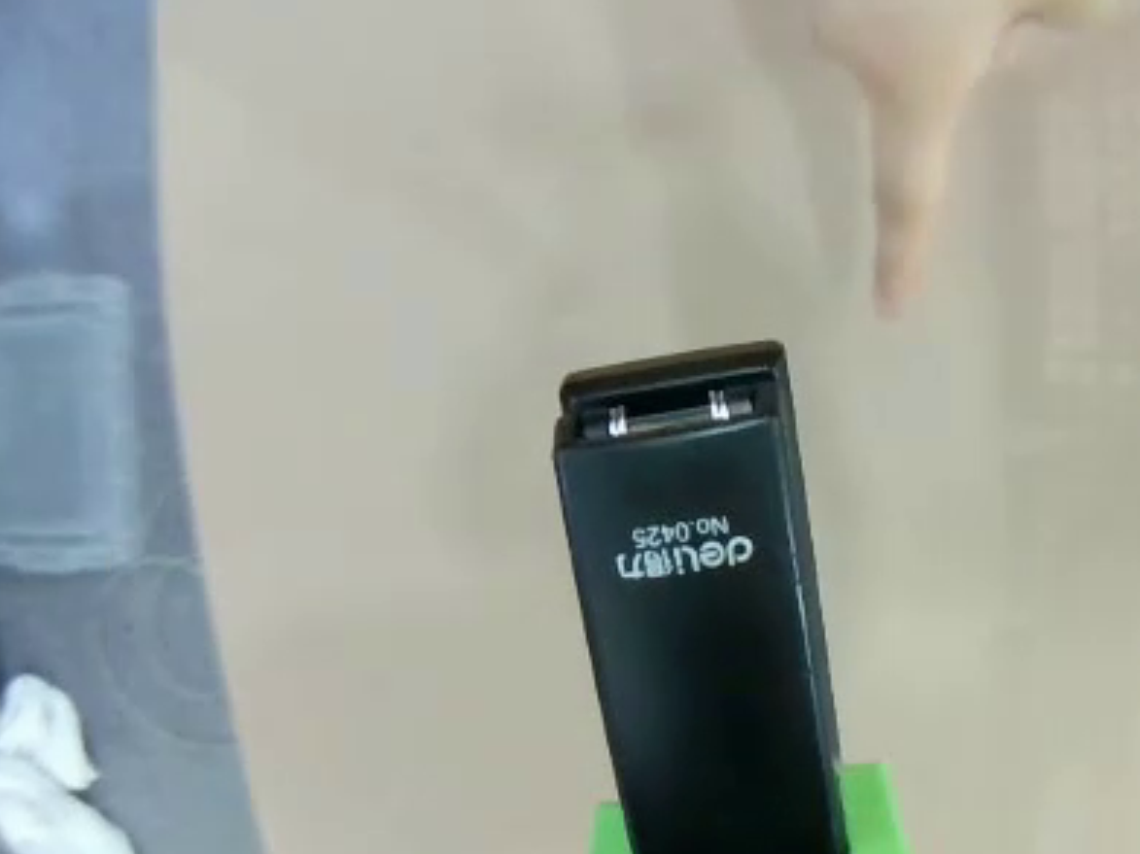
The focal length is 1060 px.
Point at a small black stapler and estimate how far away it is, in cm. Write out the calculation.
Location: (704, 677)
Opposite edges: (614, 771), (835, 736)
Apparent span = sqrt((835 - 614)^2 + (771 - 736)^2) = 224 px
Real span ≈ 2.8 cm
Distance from the camera = focal length * real span / apparent span = 1060 * 2.8 / 224 = 13.2 cm
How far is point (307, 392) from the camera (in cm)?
38.2
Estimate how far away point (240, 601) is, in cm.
39.3
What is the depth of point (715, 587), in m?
0.128
